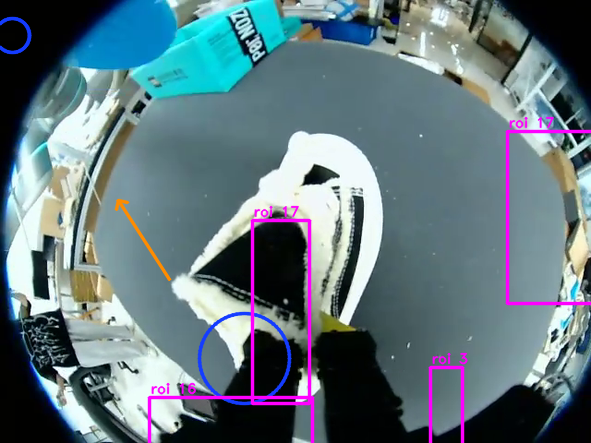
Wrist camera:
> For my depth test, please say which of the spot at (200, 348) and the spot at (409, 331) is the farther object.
spot at (200, 348)
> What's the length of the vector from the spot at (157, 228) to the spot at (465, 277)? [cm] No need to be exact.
45
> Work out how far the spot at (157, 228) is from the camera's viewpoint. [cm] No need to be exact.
25
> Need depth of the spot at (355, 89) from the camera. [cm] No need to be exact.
23
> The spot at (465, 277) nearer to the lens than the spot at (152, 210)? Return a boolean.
True
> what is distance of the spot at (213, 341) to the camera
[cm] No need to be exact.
21
